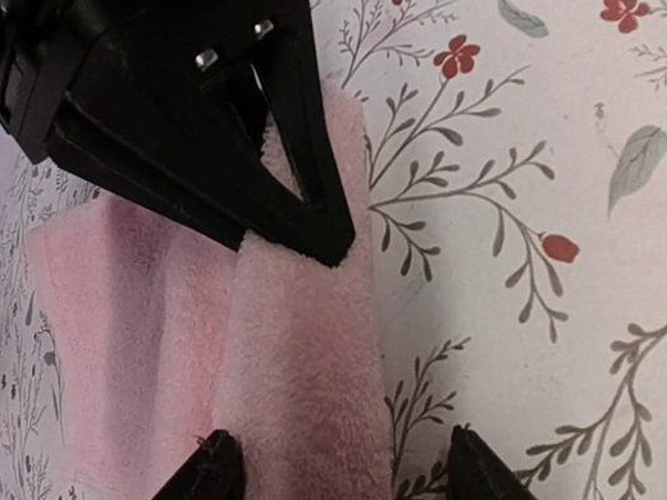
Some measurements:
Query: What's the range from the camera to the spot at pixel [156, 427]?
[A] 0.16 metres
[B] 0.08 metres
[C] 0.04 metres
[D] 0.02 metres
Result: [A] 0.16 metres
Query: what is distance of the spot at pixel [429, 142] to the camera
[A] 0.14 metres
[B] 0.07 metres
Result: [A] 0.14 metres
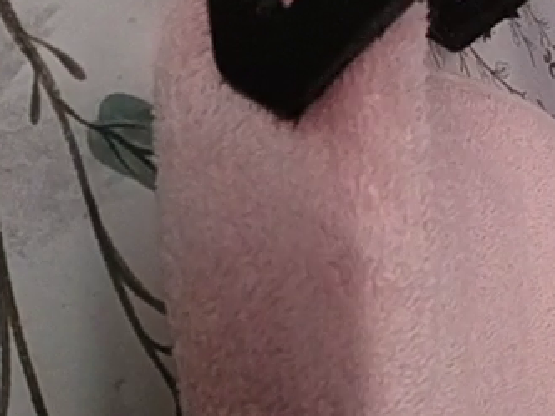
Query: What's the range from the camera to the spot at pixel [554, 324]?
[A] 0.08 metres
[B] 0.02 metres
[C] 0.16 metres
[D] 0.04 metres
Result: [C] 0.16 metres
Query: what is distance of the spot at pixel [231, 323] to the camera
[A] 0.12 metres
[B] 0.08 metres
Result: [B] 0.08 metres
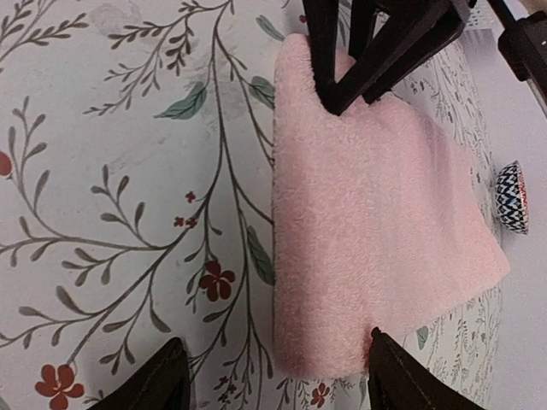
Query: What's the range from the camera to the spot at pixel [237, 59]?
[A] 0.13 metres
[B] 0.19 metres
Result: [A] 0.13 metres
Query: what is distance of the spot at pixel [284, 95] to the camera
[A] 0.13 metres
[B] 0.09 metres
Result: [A] 0.13 metres
